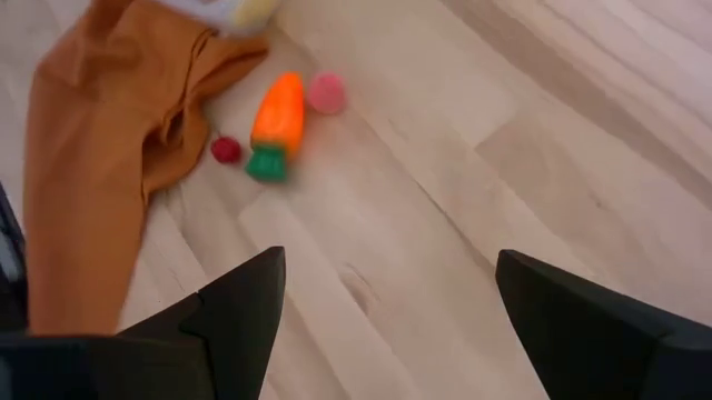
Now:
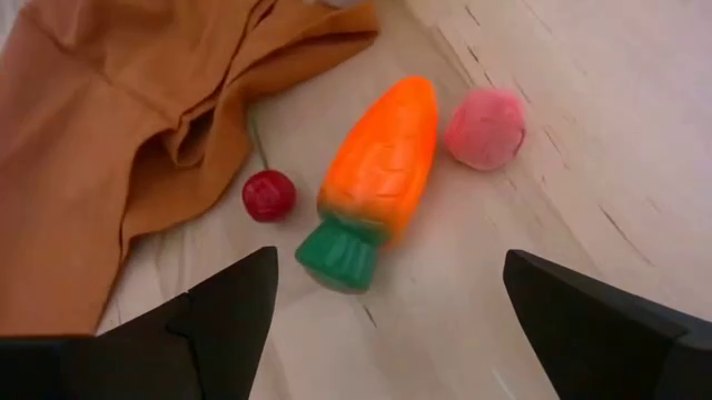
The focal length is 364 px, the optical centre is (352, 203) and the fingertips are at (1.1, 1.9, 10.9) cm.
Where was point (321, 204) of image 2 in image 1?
[252, 143]
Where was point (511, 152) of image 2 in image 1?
[339, 102]
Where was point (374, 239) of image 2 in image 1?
[281, 153]
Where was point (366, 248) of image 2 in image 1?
[278, 159]
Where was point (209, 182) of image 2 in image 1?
[189, 152]
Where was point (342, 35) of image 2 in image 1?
[248, 54]
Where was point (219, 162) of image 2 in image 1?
[193, 140]
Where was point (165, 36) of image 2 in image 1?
[139, 71]
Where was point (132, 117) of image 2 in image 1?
[134, 122]
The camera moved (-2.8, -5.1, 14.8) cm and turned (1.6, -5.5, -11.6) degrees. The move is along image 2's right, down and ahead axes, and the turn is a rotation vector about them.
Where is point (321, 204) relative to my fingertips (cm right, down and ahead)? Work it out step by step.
Same point in image 1: (252, 143)
Lens distortion: small
With the camera's turn undone = (252, 143) rotated by (-1.6, 5.5, 11.6) degrees = (302, 139)
Parallax in y = 139 − 204 = -65 px
Pixels from centre = 139 − 203 = -64 px
Depth = (focal length × move down − pixels from centre × move ahead) ÷ parallax = (364 × (-5.1) − (-64) × 14.8) ÷ (-65) = (-1856.4 − (-947.2)) ÷ (-65) = -909.2 ÷ (-65) = 14.0 cm
Right of the camera = (x − centre x) × depth ÷ focal length = (321 − 352) × 14.0 ÷ 364 = -1.2 cm
Down from the camera = (y − centre y) × depth ÷ focal length = (204 − 203) × 14.0 ÷ 364 = 0.0 cm
From the fingertips = (right, down, depth) − fingertips = (-1.2, 0.0, 14.0) − (1.1, 1.9, 10.9) = (-2.3, -1.9, 3.1) cm
Between the fingers? no
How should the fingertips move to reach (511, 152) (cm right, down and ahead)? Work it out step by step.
Same point in image 1: (339, 102)
Lens distortion: small
With the camera's turn undone = (339, 102) rotated by (-1.6, 5.5, 11.6) degrees = (393, 115)
Parallax in x = 393 − 511 = -118 px
Pixels from centre = 393 − 352 = 41 px
Depth = (focal length × move right − pixels from centre × move ahead) ÷ parallax = (364 × (-2.8) − 41 × 14.8) ÷ (-118) = (-1019.2 − 606.8) ÷ (-118) = -1626 ÷ (-118) = 13.8 cm
Right of the camera = (x − centre x) × depth ÷ focal length = (511 − 352) × 13.8 ÷ 364 = 6.0 cm
Down from the camera = (y − centre y) × depth ÷ focal length = (152 − 203) × 13.8 ÷ 364 = -1.9 cm
From the fingertips = (right, down, depth) − fingertips = (6.0, -1.9, 13.8) − (1.1, 1.9, 10.9) = (4.9, -3.8, 2.9) cm
Between the fingers? no
